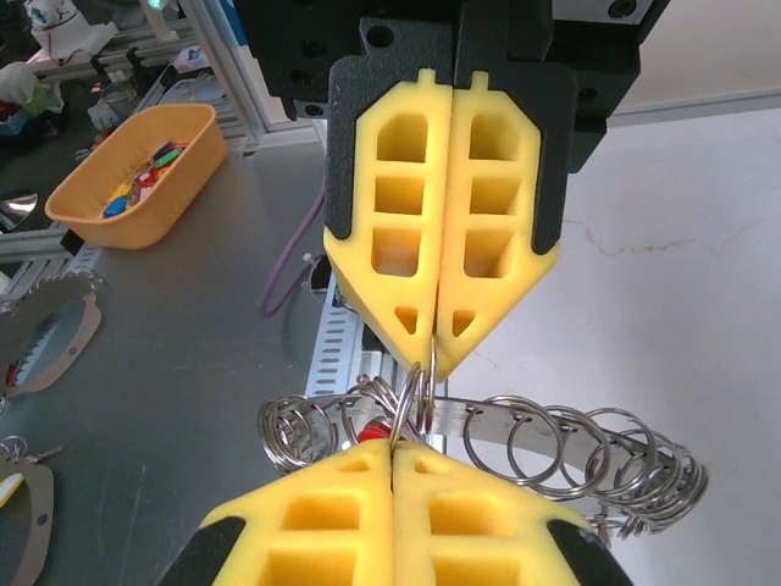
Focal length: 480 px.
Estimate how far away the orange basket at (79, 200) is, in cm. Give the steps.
Actual size ~ 24.7 cm
Edge pixels: (83, 238), (212, 109)
Apparent size = sqrt((212 - 83)**2 + (238 - 109)**2) = 182 px
Distance = focal length * actual size / apparent size = 480 * 24.7 / 182 = 65.1 cm
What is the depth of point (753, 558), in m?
0.298
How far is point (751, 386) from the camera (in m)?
0.361
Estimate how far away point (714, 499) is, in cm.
32.1
